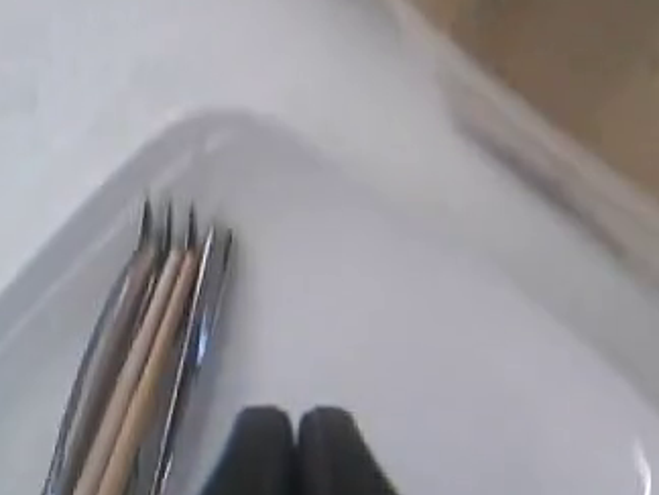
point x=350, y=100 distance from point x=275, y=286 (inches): 2.7
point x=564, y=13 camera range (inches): 13.8
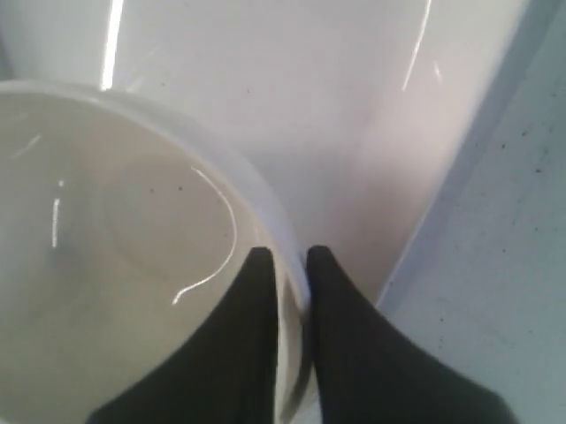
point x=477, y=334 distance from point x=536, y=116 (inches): 3.0
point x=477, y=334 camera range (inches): 6.0
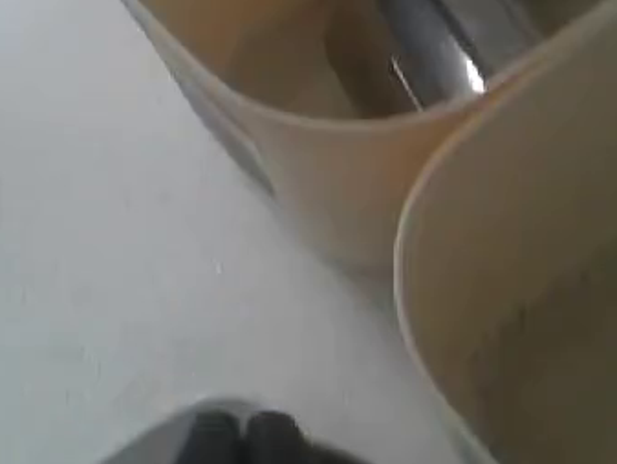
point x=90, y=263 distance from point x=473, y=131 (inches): 7.3
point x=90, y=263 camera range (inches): 14.0
